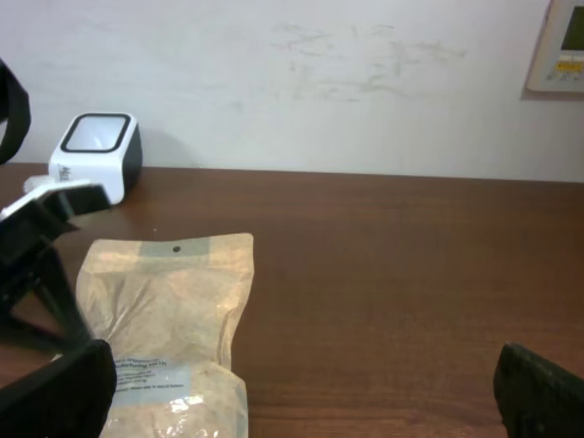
The separation between the fingertips and the beige pouch measures 0.271 m.
